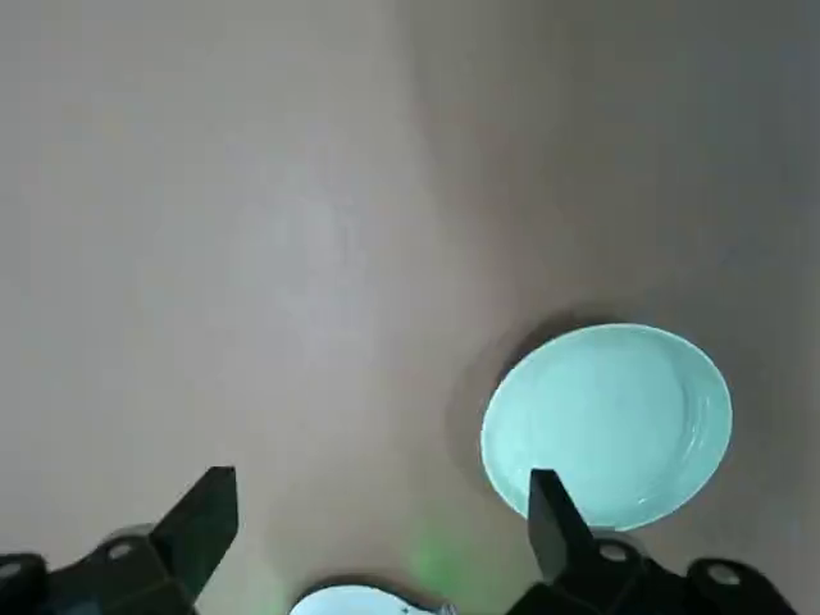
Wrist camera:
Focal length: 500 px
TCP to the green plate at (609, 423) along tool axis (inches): 9.9
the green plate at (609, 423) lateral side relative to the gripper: right
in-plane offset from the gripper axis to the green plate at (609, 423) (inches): right by 6.6, then down by 2.8
